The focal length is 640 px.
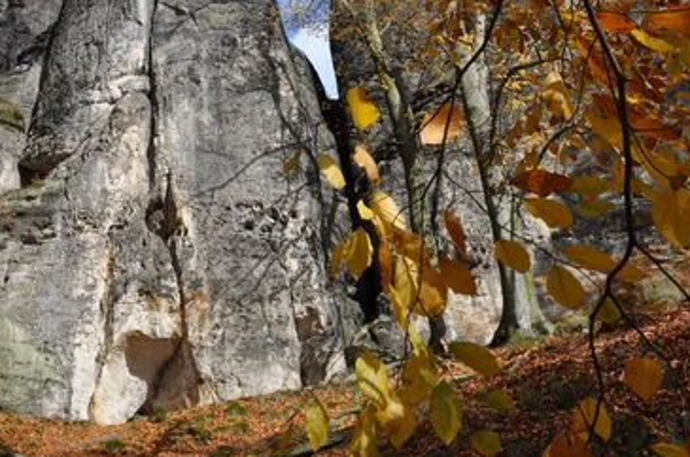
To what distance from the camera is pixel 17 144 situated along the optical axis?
51.7 feet

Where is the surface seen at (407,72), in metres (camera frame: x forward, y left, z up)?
(17.11, -1.66, 4.21)

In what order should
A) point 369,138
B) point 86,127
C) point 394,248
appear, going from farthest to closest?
1. point 369,138
2. point 86,127
3. point 394,248

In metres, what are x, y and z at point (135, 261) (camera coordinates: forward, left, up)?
(11.26, 3.79, -0.59)

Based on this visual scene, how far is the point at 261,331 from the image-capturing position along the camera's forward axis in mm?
11087

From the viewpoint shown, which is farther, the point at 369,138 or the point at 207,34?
the point at 369,138

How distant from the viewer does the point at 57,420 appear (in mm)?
9430

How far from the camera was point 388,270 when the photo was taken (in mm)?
1049

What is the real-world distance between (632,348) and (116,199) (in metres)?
9.15

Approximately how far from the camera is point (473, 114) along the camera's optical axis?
940 cm

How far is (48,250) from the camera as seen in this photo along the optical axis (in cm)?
1090

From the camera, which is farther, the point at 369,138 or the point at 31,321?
the point at 369,138

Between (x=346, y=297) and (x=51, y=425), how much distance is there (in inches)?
242

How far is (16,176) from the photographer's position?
51.6 ft

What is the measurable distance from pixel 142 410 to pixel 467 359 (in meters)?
10.9

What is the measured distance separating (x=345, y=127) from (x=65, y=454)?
11.6m

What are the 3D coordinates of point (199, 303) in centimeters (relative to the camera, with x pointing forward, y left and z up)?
(1117, 258, -131)

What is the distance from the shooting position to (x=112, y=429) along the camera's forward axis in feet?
30.4

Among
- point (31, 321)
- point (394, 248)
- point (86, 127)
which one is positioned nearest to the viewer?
point (394, 248)

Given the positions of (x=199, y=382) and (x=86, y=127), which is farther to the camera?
(x=86, y=127)

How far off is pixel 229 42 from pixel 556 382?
10458 mm

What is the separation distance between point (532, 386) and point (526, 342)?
2863 mm

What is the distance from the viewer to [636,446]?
4581 millimetres
